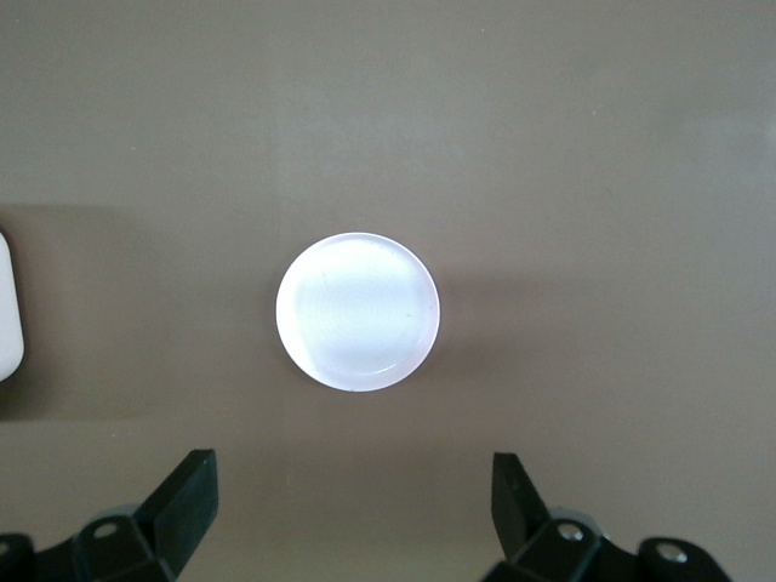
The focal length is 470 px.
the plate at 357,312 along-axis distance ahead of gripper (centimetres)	38.5
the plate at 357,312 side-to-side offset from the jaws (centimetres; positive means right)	-2.5
